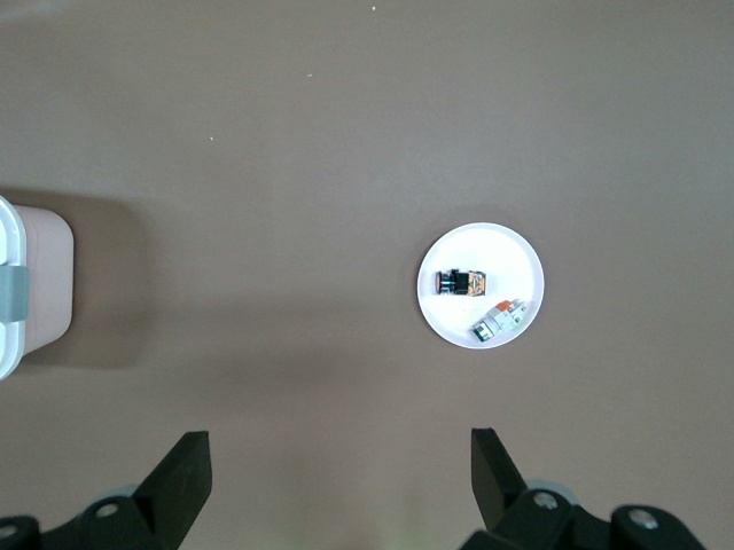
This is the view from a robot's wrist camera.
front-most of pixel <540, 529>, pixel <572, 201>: Pixel <540, 529>
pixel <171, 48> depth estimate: 62.1 centimetres
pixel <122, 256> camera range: 64.9 centimetres
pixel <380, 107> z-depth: 63.2 centimetres
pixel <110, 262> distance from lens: 65.0 centimetres
